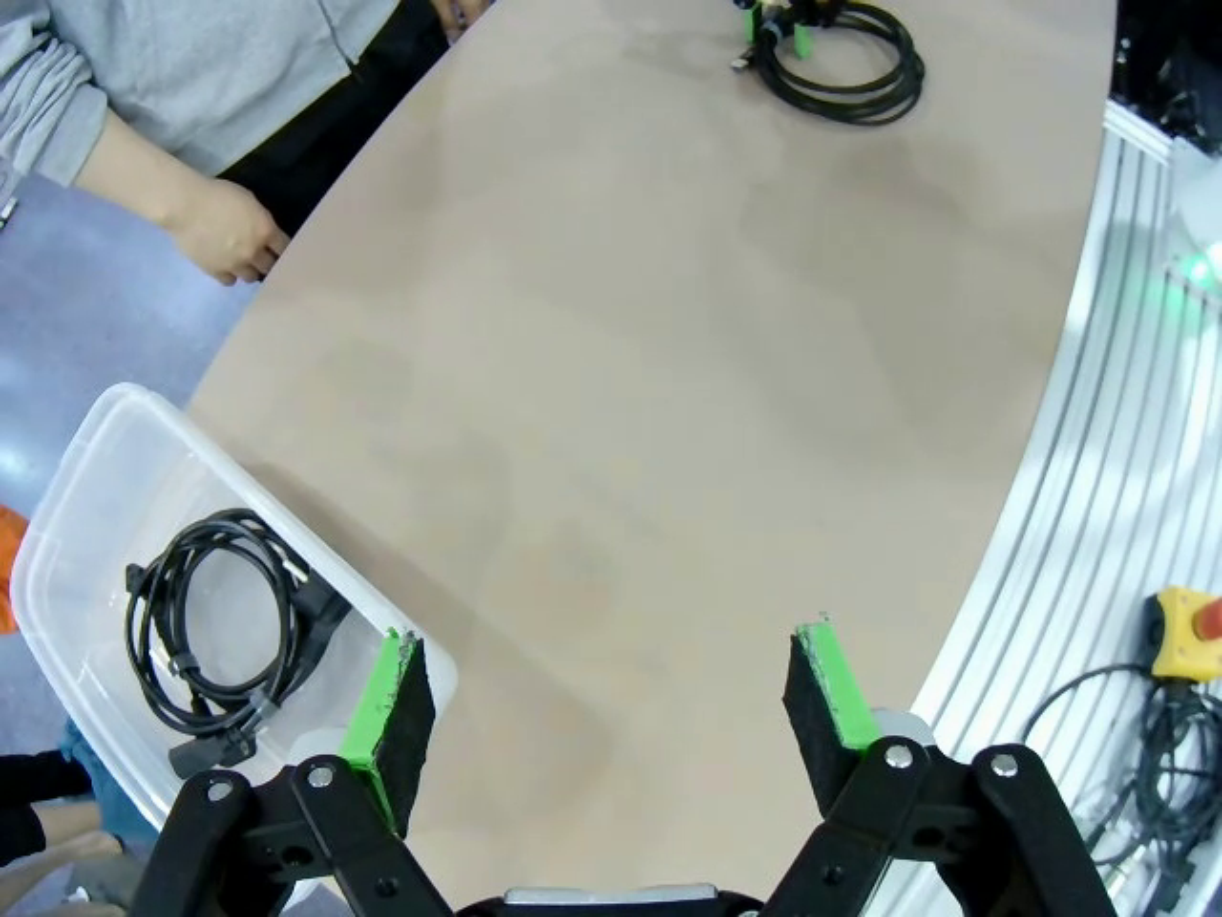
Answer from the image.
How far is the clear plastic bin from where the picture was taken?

449 mm

